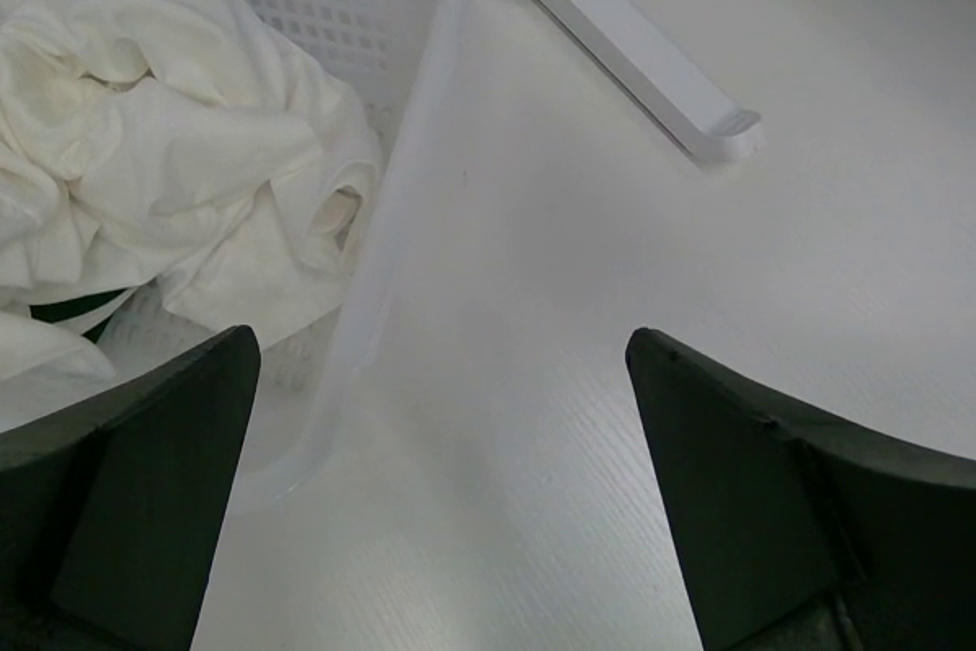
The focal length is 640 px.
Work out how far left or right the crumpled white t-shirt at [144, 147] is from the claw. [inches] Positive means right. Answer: -5.1
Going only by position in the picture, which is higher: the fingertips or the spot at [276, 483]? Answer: the fingertips
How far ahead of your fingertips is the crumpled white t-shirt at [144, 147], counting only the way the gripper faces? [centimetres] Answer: 12.8
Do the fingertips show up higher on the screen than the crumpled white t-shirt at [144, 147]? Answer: no
